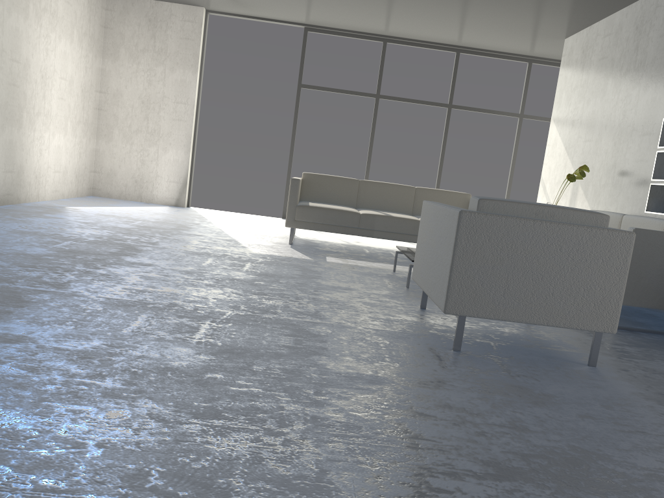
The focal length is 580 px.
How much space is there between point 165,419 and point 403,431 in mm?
634

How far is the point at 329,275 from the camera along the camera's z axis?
386cm

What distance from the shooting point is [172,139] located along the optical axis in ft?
24.0

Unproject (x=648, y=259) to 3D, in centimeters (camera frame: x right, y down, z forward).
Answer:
(177, 6, 321)

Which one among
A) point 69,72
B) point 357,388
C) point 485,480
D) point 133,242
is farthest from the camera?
point 69,72

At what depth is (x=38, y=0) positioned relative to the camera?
5.47 meters

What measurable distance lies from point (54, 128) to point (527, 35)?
5307 mm

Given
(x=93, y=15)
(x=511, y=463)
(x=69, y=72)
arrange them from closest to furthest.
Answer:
(x=511, y=463)
(x=69, y=72)
(x=93, y=15)

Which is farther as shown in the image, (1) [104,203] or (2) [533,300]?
(1) [104,203]

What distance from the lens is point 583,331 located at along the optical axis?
3.14 m

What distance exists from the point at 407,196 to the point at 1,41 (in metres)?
3.88

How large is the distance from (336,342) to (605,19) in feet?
16.2

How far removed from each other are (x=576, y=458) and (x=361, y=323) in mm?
1275

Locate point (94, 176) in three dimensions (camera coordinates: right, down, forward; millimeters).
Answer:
(-3038, -924, 7351)

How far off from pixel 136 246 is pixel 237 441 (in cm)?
287

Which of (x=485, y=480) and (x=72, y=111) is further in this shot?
(x=72, y=111)

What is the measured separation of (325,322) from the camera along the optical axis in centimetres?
262

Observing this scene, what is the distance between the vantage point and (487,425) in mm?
1698

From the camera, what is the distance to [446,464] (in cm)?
142

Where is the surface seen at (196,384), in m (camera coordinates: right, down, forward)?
(-0.40, 0.40, 1.72)

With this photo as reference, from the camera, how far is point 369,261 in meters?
4.73

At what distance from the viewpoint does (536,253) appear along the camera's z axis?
2.37 m
